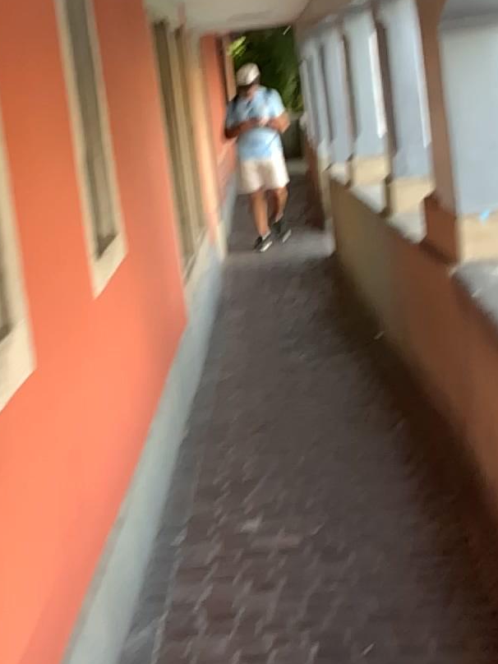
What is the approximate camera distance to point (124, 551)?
386cm

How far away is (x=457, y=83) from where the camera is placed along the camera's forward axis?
5.02 meters

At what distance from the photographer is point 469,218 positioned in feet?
16.5

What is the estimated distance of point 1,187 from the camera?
276 cm

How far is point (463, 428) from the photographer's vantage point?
4.43 meters

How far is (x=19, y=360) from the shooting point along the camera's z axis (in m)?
2.77

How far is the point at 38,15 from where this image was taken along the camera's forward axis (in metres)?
3.30

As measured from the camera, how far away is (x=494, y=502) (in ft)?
12.7

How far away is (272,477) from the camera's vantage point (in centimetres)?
483
